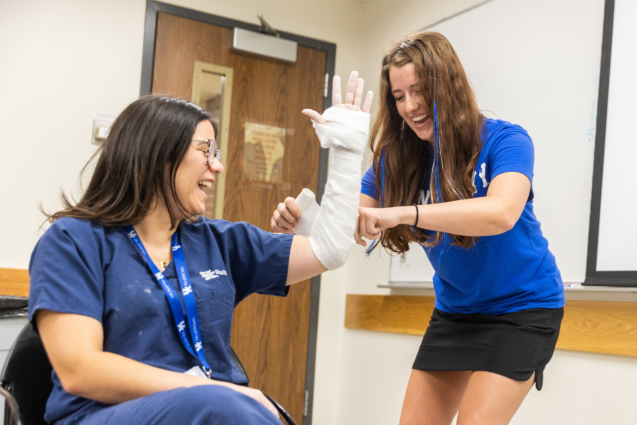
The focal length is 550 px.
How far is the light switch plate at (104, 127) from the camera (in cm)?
296.5
